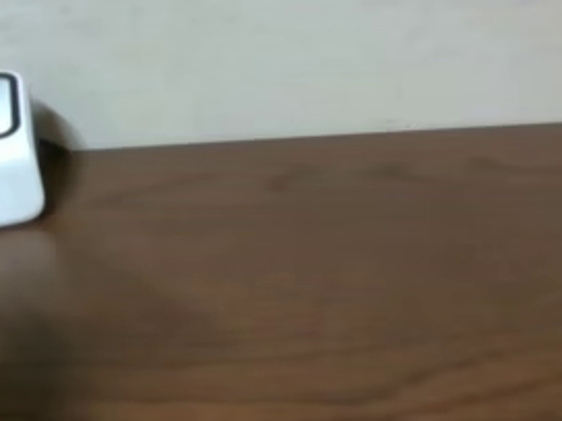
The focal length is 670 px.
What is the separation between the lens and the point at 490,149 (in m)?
0.56

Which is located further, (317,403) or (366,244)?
(366,244)

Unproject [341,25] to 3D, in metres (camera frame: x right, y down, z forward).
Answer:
(0.048, -0.149, 0.550)

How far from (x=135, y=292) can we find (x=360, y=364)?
149mm

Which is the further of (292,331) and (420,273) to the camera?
(420,273)

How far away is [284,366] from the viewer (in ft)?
1.13

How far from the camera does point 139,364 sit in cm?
35.1

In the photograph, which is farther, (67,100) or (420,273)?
(67,100)

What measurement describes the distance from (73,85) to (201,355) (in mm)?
316

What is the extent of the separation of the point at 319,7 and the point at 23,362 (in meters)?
0.35

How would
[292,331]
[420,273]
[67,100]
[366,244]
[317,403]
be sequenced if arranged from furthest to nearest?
[67,100] → [366,244] → [420,273] → [292,331] → [317,403]

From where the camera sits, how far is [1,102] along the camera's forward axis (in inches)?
19.80

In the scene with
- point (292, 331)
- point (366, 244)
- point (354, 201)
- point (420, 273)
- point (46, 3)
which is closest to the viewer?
point (292, 331)

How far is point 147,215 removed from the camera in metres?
0.49

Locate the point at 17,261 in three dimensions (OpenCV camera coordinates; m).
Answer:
(-0.180, 0.035, 0.448)

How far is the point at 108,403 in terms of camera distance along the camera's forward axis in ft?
1.07

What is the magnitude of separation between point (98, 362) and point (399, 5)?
1.194 feet

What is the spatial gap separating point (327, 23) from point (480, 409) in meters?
0.34

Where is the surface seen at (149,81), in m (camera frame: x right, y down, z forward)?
(-0.112, -0.110, 0.571)

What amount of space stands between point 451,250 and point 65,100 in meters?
0.35

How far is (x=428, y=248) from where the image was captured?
1.420 feet

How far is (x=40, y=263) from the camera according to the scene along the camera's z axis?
0.44 m

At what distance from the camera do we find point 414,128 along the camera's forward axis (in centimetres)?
59.7
